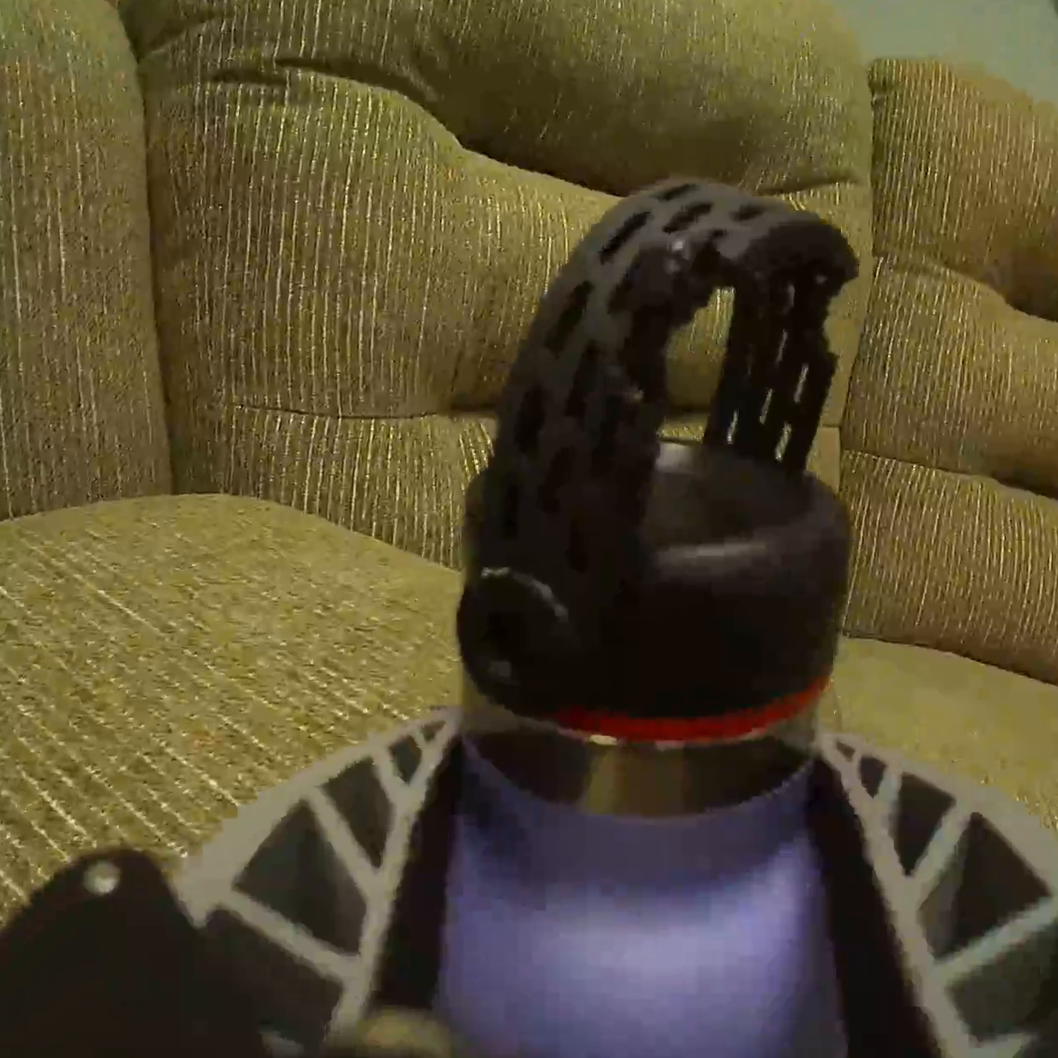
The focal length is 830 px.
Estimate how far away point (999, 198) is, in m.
0.894
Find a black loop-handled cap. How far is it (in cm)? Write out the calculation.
Location: (651, 580)
Edge pixels: (640, 722), (687, 181)
Apparent span = √((687 - 640)² + (722 - 181)²) = 543 px
Actual span ≈ 6.1 cm
Distance = focal length · actual span / apparent span = 830 · 6.1 / 543 = 9.3 cm
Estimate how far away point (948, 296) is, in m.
0.901
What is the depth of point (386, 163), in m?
0.537
